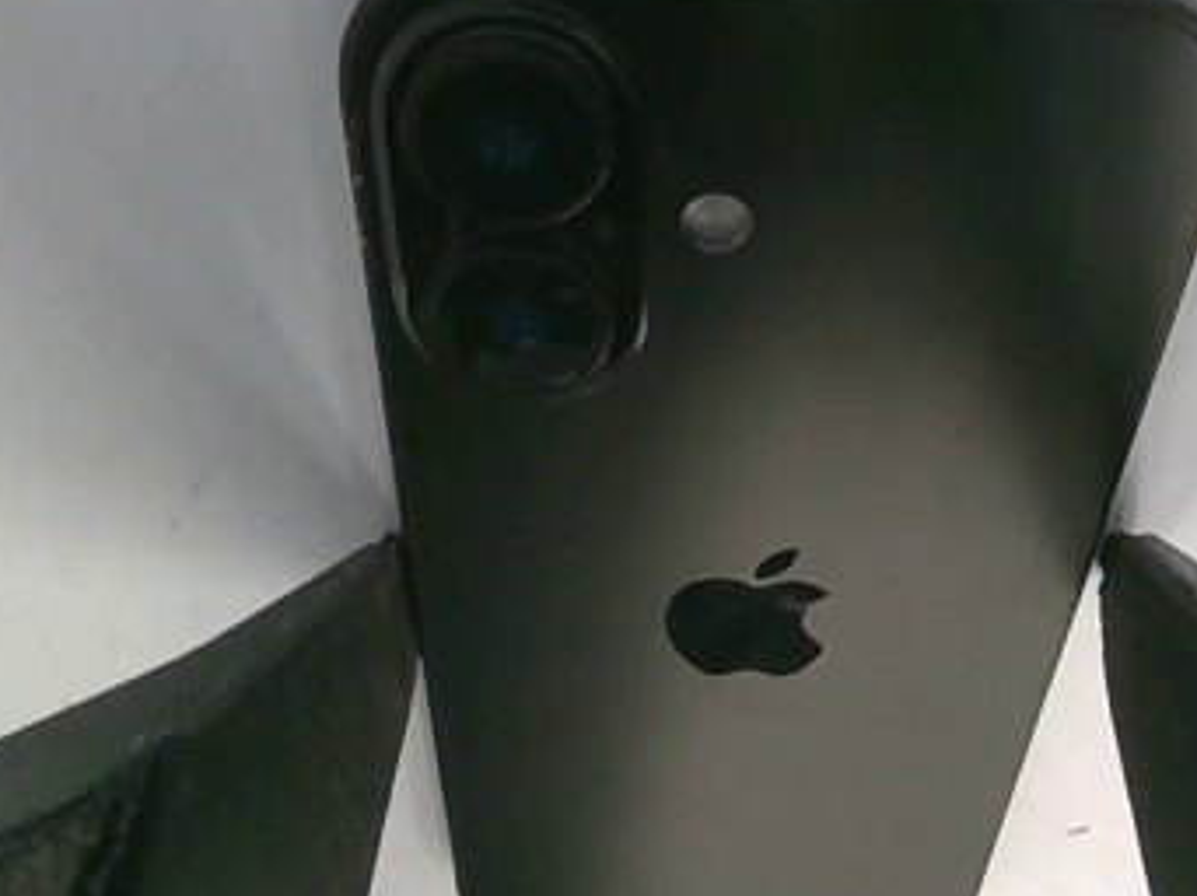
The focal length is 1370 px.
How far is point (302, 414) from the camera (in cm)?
13.2
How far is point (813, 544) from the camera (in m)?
0.139
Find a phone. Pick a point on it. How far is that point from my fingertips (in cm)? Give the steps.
Where the fingertips would meet: pixel (754, 572), depth ≈ 14.9 cm
Phone: pixel (778, 250), depth ≈ 11.5 cm
Ahead = object depth - fingertip depth = 11.5 - 14.9 = -3.4 cm
Right of the fingertips ≈ 0.2 cm
Down from the fingertips ≈ -3.1 cm
Distance = sqrt(ahead^2 + right^2 + down^2) = sqrt((-3.4)^2 + 0.2^2 + (-3.1)^2) = 4.6 cm
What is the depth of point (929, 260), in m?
0.116
